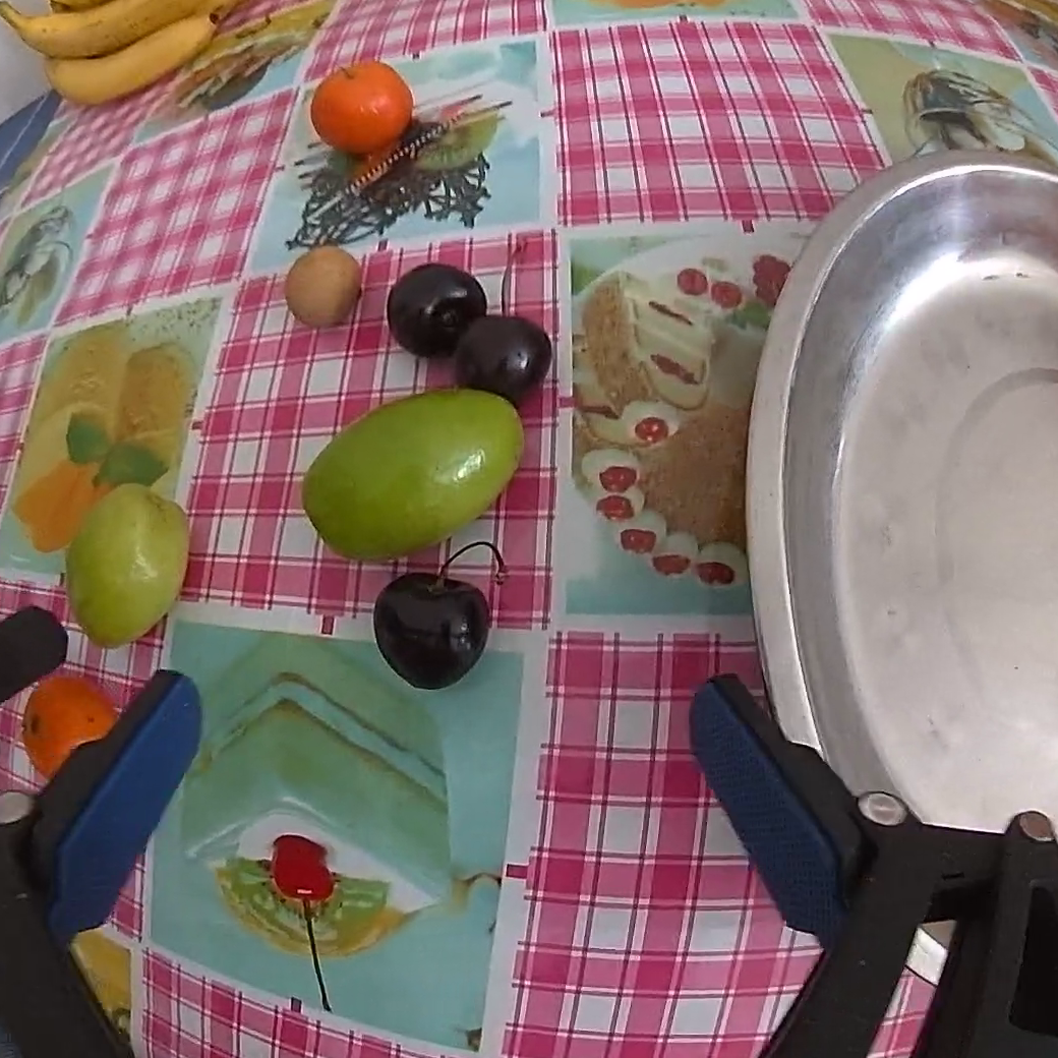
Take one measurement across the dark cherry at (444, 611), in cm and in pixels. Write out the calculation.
True size: about 2.5 cm
Opposite edges: (426, 572), (471, 670)
Size in pixels = sqrt((471 - 426)^2 + (670 - 572)^2) = 108 px
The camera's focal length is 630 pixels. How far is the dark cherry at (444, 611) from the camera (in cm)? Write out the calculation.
Depth = focal length * true size / size in pixels = 630 * 2.5 / 108 = 14.6 cm
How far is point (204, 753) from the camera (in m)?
0.171
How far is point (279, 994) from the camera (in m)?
0.138
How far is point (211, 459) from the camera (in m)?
0.204
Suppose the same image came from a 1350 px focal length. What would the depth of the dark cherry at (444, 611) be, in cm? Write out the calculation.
Depth = focal length * true size / size in pixels = 1350 * 2.5 / 108 = 31.2 cm
